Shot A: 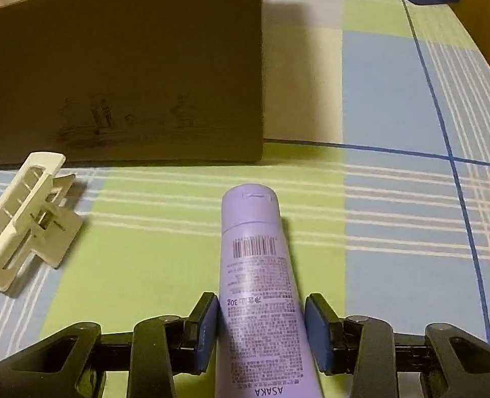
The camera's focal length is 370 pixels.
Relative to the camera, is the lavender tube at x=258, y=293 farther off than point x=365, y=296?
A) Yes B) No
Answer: B) No
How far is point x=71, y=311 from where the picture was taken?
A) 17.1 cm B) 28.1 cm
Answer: A) 17.1 cm
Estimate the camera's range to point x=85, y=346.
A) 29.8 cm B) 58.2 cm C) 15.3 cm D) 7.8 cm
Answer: D) 7.8 cm
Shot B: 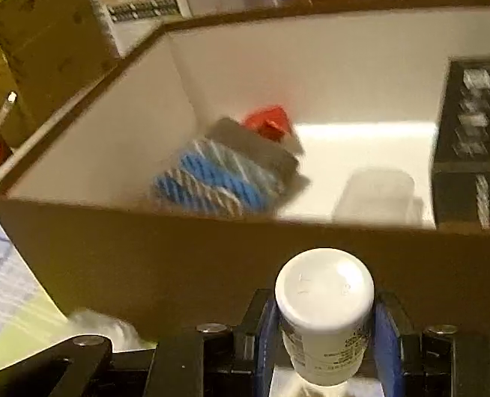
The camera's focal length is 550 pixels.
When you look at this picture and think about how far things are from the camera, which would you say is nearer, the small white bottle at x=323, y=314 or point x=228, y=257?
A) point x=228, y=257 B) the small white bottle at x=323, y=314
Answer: B) the small white bottle at x=323, y=314
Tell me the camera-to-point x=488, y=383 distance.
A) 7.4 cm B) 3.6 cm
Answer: A) 7.4 cm
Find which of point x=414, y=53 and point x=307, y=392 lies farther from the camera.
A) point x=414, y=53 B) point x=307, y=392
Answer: A) point x=414, y=53
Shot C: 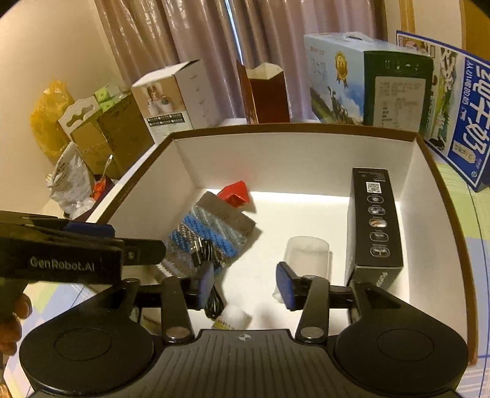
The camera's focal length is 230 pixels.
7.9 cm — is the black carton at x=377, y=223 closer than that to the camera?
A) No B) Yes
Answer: A) No
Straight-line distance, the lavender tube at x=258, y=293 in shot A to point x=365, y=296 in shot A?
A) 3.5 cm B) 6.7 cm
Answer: B) 6.7 cm
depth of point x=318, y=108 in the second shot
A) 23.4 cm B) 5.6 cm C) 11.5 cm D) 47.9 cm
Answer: D) 47.9 cm
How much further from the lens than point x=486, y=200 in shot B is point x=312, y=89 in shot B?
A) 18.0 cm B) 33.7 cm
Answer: A) 18.0 cm
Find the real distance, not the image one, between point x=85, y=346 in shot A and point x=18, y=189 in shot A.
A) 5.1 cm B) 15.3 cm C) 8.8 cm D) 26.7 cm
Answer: B) 15.3 cm
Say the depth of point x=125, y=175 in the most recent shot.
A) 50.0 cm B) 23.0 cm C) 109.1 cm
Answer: A) 50.0 cm
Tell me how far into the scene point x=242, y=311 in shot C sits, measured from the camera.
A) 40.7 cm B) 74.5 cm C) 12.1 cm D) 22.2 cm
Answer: D) 22.2 cm
